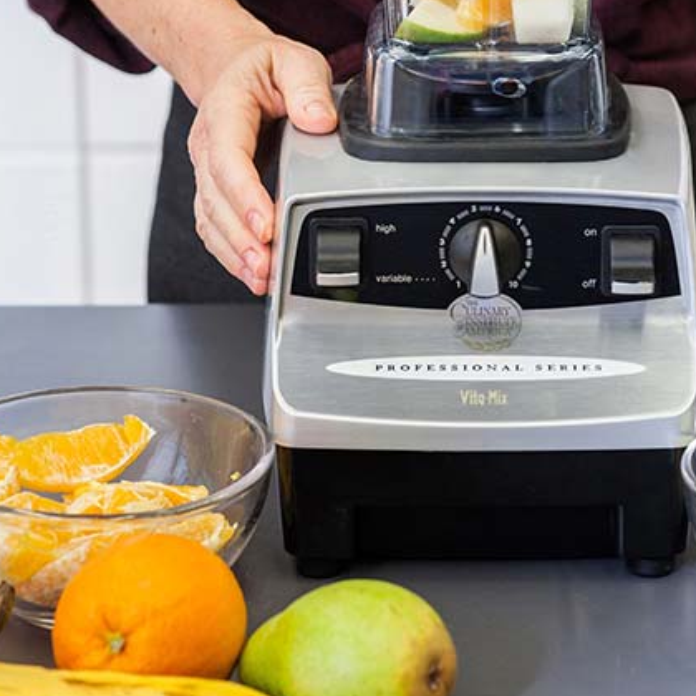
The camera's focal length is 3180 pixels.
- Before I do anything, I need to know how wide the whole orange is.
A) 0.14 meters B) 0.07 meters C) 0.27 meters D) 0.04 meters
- B
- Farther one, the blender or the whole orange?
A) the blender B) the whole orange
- A
